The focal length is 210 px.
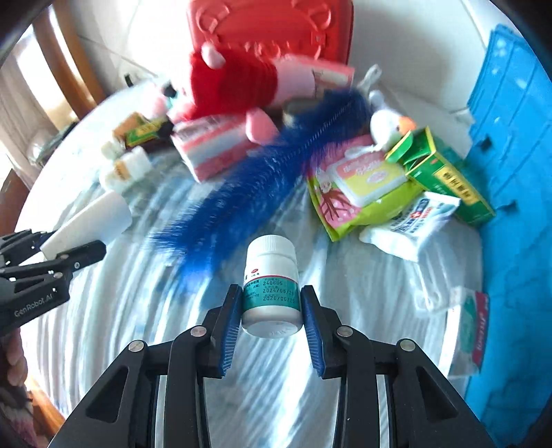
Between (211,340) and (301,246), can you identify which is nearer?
(211,340)

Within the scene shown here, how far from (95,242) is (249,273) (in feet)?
0.479

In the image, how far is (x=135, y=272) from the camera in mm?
211

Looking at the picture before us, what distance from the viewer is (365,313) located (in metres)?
0.183

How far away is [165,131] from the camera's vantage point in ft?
0.718

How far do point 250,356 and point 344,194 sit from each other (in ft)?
0.605

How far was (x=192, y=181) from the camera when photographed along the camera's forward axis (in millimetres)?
259

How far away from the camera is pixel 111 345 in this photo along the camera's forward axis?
0.174m

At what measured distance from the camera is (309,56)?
25.8 centimetres

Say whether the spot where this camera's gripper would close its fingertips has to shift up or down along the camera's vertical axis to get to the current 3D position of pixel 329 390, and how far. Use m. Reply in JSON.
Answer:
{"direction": "down", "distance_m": 0.109}

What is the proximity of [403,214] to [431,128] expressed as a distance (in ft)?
0.904

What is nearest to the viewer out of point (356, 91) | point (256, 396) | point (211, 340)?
point (211, 340)

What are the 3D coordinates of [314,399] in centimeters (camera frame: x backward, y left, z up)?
(-15.1, -3.9, -15.4)

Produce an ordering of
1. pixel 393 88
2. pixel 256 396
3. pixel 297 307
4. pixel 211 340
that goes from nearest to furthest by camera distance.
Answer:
pixel 211 340 → pixel 297 307 → pixel 256 396 → pixel 393 88

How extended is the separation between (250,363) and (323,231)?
0.152m

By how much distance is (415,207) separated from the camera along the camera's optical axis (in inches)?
8.09

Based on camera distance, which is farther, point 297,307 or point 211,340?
point 297,307

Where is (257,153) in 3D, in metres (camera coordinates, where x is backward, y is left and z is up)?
(-0.218, 0.017, 0.087)

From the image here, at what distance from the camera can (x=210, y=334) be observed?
74 mm

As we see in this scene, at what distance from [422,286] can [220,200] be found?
0.765 feet

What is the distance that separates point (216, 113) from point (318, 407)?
1.054ft

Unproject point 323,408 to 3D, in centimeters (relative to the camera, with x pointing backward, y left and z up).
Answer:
(-14.6, -4.8, -16.4)

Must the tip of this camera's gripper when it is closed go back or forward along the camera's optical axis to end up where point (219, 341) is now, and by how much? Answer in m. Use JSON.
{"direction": "back", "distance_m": 0.060}

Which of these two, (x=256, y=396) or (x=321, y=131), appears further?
(x=321, y=131)

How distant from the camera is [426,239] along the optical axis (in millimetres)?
160

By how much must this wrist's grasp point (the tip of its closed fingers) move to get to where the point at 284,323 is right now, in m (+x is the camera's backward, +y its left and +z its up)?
(0.035, -0.004, -0.006)

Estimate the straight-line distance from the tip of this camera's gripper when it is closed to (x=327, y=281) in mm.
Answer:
87
